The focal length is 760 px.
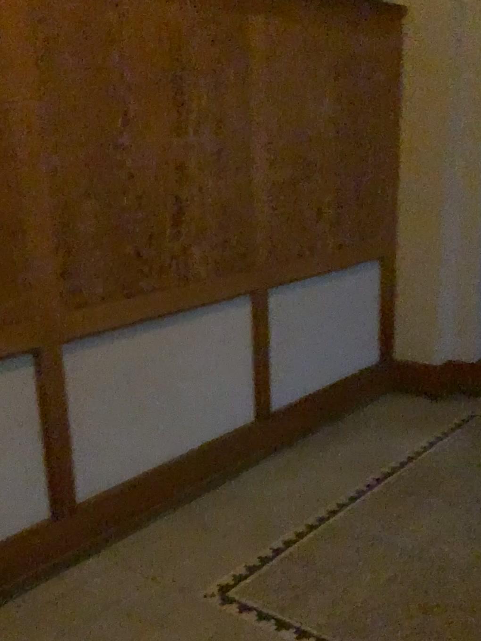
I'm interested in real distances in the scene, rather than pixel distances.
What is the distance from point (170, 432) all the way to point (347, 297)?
4.95 ft

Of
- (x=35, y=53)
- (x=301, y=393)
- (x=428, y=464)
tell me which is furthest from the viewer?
(x=301, y=393)

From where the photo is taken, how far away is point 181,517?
127 inches

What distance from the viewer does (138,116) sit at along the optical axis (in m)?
2.91

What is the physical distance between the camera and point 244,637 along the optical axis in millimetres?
2407

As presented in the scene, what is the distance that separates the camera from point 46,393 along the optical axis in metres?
2.73

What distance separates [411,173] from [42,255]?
2599mm

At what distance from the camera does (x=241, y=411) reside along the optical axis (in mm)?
3665

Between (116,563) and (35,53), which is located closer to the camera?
(35,53)

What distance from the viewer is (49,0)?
2.55 meters

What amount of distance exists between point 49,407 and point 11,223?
0.68 m

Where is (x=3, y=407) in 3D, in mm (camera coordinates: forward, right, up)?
(2612, -822, -302)

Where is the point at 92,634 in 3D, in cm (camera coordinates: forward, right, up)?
(244, -49, -103)

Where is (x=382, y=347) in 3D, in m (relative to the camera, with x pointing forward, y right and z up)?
(4.74, 0.89, -0.17)

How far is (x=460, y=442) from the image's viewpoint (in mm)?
3964

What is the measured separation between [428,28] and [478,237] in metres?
1.24

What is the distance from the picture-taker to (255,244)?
3.58 metres

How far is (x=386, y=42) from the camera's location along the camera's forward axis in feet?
14.1

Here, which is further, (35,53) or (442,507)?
(442,507)

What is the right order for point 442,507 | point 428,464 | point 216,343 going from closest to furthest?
point 442,507
point 216,343
point 428,464

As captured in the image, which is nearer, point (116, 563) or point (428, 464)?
point (116, 563)

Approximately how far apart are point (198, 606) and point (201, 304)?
1.31 m

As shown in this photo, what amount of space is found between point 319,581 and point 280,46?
236 cm
